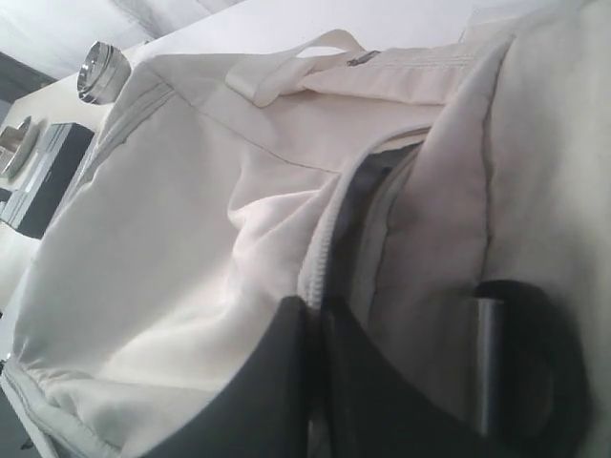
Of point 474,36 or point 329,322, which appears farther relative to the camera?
point 474,36

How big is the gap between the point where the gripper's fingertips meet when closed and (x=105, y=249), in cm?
26.3

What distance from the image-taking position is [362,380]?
0.079 m

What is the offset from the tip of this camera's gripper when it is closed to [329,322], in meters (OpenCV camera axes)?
(0.004, -0.010, -0.019)

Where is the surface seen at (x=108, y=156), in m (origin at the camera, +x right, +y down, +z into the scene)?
(-0.151, -0.041, 0.364)

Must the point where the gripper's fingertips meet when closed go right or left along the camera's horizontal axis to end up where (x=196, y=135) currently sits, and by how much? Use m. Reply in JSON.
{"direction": "left", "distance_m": 0.088}

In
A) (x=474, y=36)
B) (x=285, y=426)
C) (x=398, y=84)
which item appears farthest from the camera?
(x=474, y=36)

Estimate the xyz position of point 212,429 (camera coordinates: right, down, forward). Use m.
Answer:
(-0.013, 0.031, 0.066)

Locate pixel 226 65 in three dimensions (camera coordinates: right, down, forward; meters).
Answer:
(-0.066, -0.123, 0.401)

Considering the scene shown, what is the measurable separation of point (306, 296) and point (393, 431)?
0.053m

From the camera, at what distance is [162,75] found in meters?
0.389

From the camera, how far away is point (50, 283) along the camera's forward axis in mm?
326

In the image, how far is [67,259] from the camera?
1.094 ft

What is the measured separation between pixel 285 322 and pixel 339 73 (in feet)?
0.905

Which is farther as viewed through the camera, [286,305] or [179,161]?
[179,161]

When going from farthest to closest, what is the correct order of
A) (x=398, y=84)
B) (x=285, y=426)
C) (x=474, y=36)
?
(x=474, y=36) > (x=398, y=84) > (x=285, y=426)

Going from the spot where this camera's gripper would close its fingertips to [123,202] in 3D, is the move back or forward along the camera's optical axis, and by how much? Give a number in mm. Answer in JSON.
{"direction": "forward", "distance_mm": 232}

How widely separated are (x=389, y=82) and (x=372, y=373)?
0.267 meters

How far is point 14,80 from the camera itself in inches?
85.15

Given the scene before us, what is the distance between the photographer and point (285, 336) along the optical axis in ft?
0.313

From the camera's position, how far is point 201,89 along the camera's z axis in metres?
0.389

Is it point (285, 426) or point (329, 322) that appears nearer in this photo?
point (285, 426)

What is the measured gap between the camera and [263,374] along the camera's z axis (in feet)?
0.270

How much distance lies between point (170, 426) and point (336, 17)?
0.537 meters

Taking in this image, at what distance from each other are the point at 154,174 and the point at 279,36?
0.417m

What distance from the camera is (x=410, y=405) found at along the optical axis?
0.071 m
